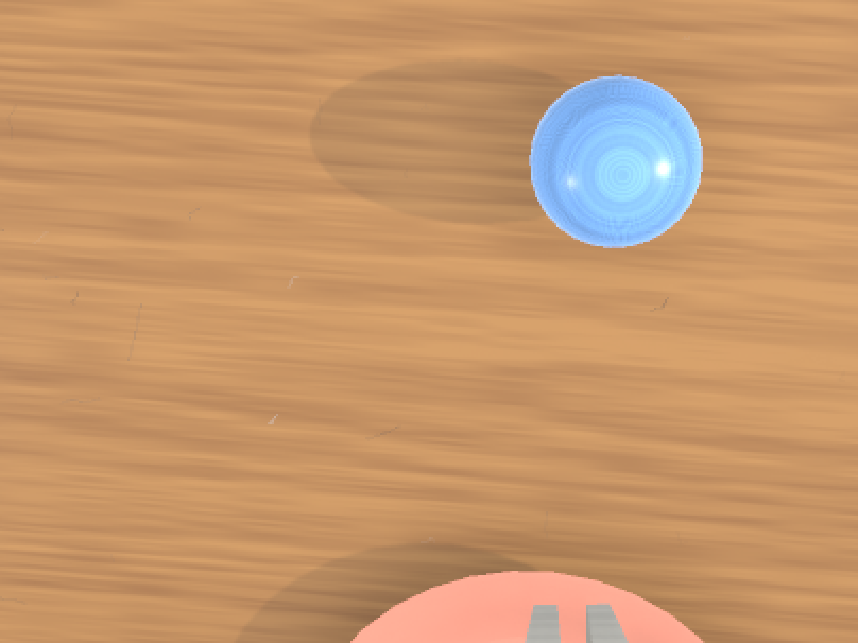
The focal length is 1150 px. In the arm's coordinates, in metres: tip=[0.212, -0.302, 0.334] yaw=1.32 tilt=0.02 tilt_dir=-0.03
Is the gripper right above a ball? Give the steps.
Ball: at (616, 162)
Where the gripper would land: (533, 213)
Offset right in the image ~ 0.026 m
Offset up in the image ~ 0.027 m
Image right, in the arm's axes = (cos(yaw), sin(yaw)) = (cos(1.32), sin(1.32)) = (0.248, 0.969)
Image up, in the arm's axes = (-sin(yaw), cos(yaw)) = (-0.969, 0.248)
Move = offset right * image right + offset up * image up = 0.026 * (0.248, 0.969) + 0.027 * (-0.969, 0.248) = (-0.020, 0.032) m
Target = tip + move = (0.212, -0.302) + (-0.020, 0.032) = (0.192, -0.270) m
Distance to move = sqrt((-0.020)**2 + 0.032**2) = 0.038 m
Lined up (within 0.02 m)? 0.038 >= 0.02, so no
